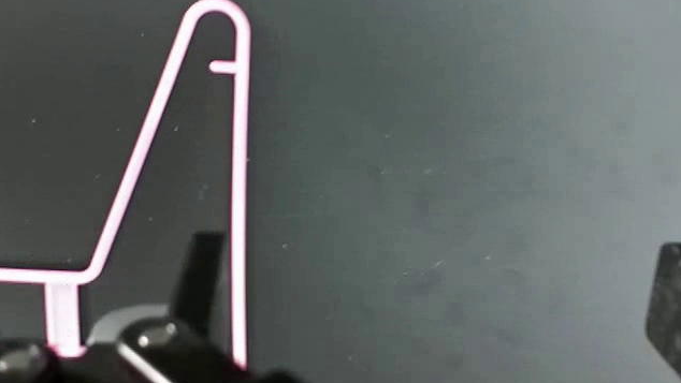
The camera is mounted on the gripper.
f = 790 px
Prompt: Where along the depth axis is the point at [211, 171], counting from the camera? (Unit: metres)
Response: 0.46 metres

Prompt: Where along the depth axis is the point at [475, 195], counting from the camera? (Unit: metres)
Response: 0.46 metres

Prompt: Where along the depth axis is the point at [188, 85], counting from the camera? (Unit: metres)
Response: 0.45 metres

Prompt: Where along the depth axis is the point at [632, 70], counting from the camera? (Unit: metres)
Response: 0.44 metres

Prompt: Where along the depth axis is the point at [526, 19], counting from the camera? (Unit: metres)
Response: 0.44 metres

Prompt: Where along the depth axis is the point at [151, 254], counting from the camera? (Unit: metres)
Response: 0.47 metres

